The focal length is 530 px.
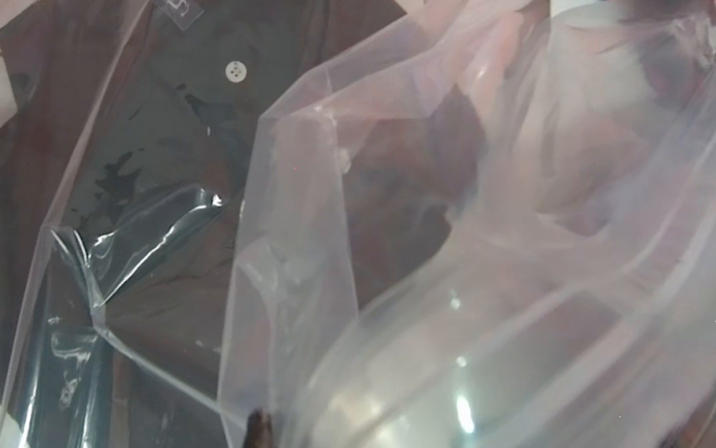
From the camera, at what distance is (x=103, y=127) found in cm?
24.0

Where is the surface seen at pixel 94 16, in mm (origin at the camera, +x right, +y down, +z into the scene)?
(-143, -104, 256)

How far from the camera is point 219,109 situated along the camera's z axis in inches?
10.18

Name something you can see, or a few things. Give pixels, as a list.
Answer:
- vacuum bag [455, 254]

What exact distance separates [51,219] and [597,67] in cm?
33.5

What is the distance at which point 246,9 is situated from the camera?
275mm

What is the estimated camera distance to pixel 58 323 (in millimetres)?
227

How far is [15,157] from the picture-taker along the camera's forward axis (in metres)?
0.23

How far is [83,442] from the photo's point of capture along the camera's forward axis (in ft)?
0.75

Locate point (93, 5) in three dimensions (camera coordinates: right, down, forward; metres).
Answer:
(-0.146, -0.112, 0.259)

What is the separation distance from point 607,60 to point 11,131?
14.08 inches

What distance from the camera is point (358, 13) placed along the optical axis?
11.90 inches

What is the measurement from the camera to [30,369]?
22.4 cm
